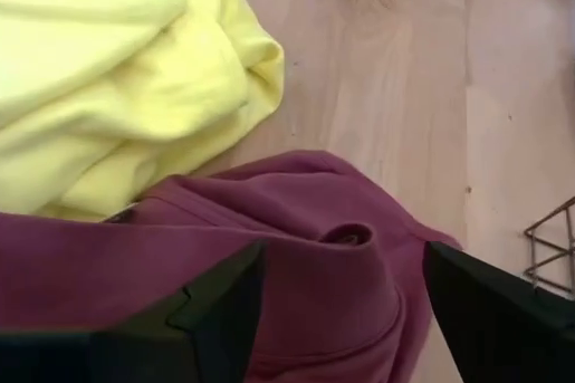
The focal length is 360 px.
- To drag the maroon cloth seen at (46, 274) toward the middle of the image, which side of it do you hold, right or left? Format: JSON
- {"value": "right"}
- Assuming x increases rightward, does the yellow cloth seen at (113, 84) have a smaller x-coordinate than the image's centre pixel? Format: JSON
- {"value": "yes"}
